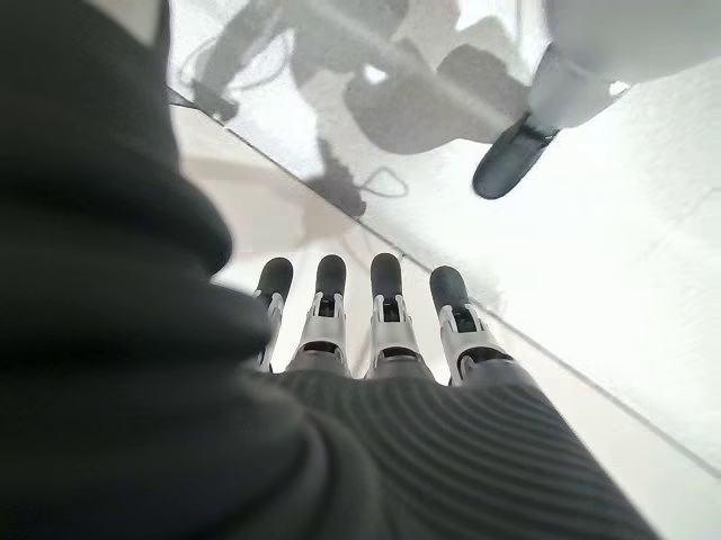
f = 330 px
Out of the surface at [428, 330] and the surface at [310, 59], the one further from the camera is the surface at [310, 59].
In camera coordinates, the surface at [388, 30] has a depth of 19.4 inches.
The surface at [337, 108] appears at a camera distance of 21.4 inches.
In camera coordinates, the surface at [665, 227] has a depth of 18.8 inches.
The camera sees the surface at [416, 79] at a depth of 19.7 inches.
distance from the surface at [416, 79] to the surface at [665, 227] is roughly 16.4 inches
